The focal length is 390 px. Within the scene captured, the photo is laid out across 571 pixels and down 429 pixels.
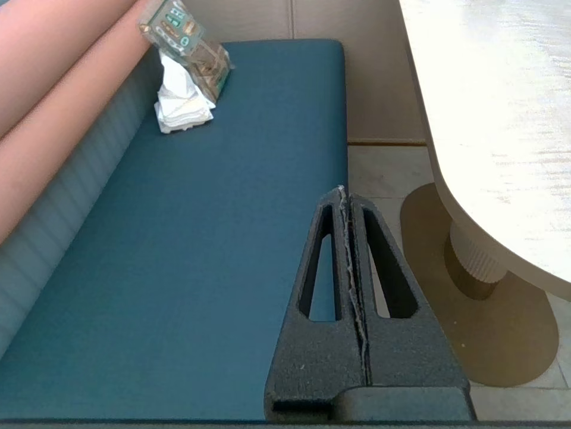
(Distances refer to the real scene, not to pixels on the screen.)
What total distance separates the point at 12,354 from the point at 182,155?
0.53 meters

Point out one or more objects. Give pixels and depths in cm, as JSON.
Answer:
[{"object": "blue sofa seat", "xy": [175, 250], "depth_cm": 76.4}]

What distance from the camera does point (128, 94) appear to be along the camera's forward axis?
1.03 m

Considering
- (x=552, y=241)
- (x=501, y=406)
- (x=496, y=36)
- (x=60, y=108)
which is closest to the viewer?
(x=552, y=241)

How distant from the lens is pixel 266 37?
1482 millimetres

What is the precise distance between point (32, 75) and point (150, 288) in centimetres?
40.8

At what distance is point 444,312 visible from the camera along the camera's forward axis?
45.54 inches

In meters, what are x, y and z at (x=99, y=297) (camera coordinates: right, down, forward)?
(-0.333, 0.148, 0.709)

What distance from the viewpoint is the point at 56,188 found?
31.55 inches

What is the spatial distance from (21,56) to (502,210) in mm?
742

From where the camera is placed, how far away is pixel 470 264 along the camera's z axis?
1.10m

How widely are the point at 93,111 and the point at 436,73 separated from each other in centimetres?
66.6

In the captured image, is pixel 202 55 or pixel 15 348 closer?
pixel 15 348

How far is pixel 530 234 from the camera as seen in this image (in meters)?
0.32

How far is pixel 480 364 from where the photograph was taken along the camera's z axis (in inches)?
41.19

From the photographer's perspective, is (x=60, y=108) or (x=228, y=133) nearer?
(x=60, y=108)

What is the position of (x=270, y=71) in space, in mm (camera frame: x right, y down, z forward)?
(-47, -456, 1243)

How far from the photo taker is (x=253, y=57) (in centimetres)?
131.8
